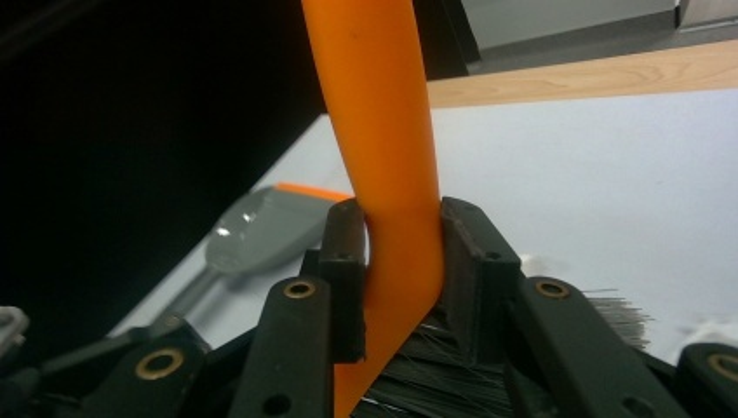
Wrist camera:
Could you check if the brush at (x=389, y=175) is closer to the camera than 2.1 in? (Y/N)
N
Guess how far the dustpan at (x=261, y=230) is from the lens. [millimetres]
Roughly 480 mm from the viewpoint.
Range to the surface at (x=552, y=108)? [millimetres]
About 354 mm.
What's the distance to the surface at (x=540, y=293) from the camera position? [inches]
Estimated at 2.8 in.
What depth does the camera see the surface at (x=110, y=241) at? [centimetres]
Close to 61.6 cm.
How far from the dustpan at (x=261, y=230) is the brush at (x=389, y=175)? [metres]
approx 0.417 m
